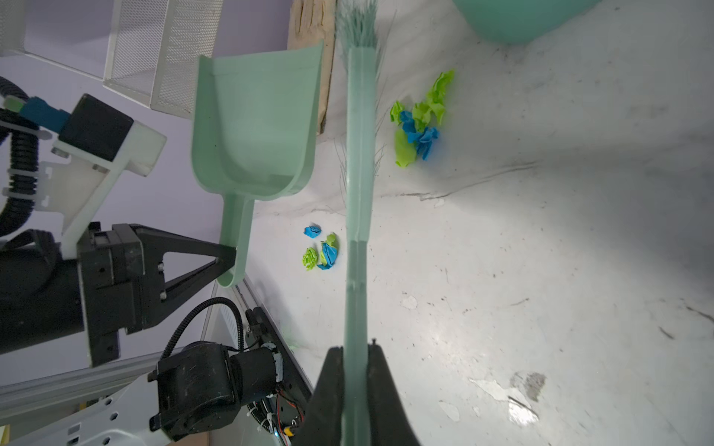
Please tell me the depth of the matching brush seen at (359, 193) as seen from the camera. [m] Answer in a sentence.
I'd estimate 0.089 m.
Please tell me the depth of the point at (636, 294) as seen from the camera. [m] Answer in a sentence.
I'd estimate 0.143 m.
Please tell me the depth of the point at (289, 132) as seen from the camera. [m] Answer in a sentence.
I'd estimate 0.236 m.
